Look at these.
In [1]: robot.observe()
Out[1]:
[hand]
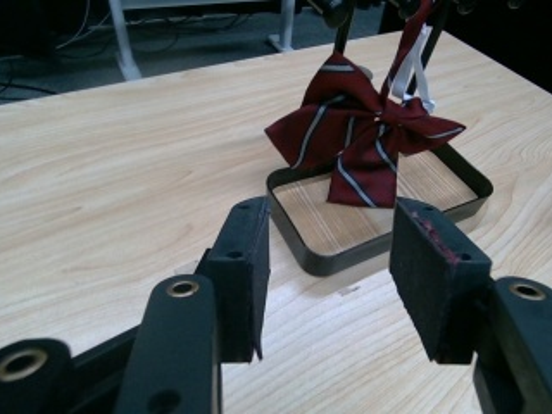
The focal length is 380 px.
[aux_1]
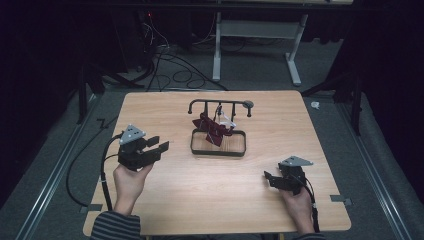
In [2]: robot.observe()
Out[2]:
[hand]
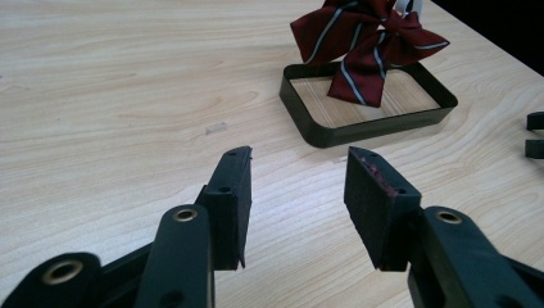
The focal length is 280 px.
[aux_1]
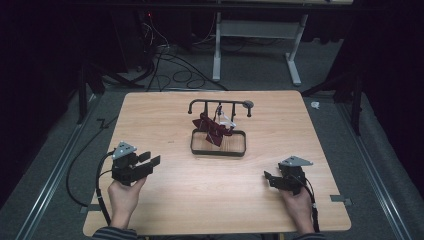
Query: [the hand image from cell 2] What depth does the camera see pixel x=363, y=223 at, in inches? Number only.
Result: 3.5
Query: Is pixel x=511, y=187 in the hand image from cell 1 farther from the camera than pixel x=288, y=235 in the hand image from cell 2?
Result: yes
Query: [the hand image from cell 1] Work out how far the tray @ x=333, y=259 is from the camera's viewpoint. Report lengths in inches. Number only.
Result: 10.9
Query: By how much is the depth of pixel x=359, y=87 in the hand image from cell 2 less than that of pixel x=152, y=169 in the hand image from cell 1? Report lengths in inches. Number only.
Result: 2.0
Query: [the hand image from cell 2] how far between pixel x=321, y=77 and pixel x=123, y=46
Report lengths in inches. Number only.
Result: 9.2
